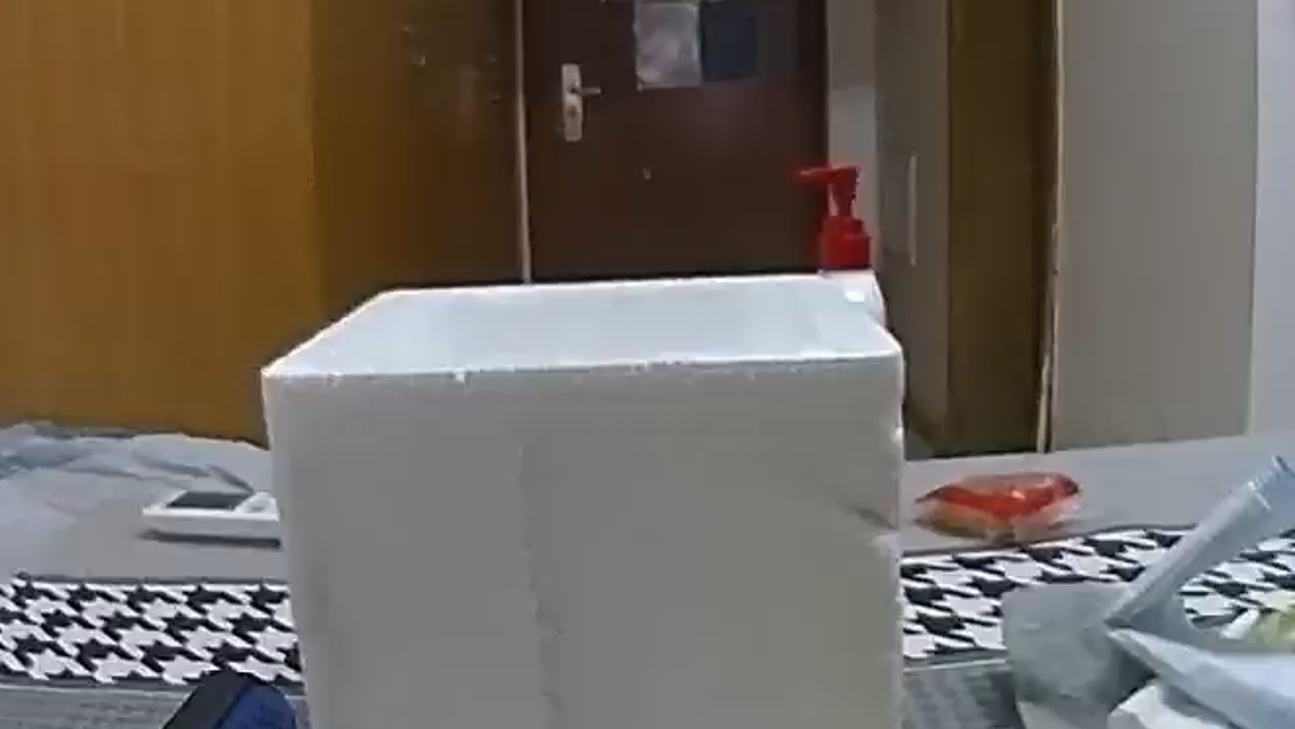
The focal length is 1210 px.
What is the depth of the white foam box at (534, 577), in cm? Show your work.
Actual size ≈ 17.2 cm
Endpoints: (292, 588), (896, 561)
Size in pixels = √((896 − 292)² + (588 − 561)²) = 605 px
Depth = focal length × actual size ÷ size in pixels = 1210 × 17.2 ÷ 605 = 34.4 cm
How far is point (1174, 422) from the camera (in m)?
1.856
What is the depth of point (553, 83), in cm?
396.8
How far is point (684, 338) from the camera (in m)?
0.350
